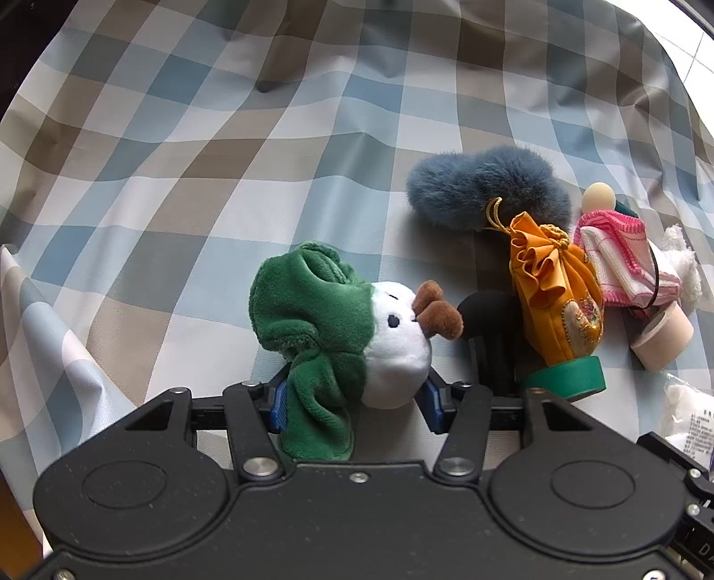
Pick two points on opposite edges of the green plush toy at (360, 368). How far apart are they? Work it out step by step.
Real size ≈ 6.6 cm
Edge pixels: (255, 333), (418, 388)
Size in pixels = sqrt((418 - 255)^2 + (388 - 333)^2) = 172 px
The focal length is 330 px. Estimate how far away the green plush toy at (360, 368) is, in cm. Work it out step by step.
Depth = focal length * real size / size in pixels = 330 * 6.6 / 172 = 12.7 cm
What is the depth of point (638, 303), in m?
0.16
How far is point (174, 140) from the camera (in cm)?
28.9
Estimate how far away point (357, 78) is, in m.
0.33
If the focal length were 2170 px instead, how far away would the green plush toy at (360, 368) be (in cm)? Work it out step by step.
Depth = focal length * real size / size in pixels = 2170 * 6.6 / 172 = 83.3 cm
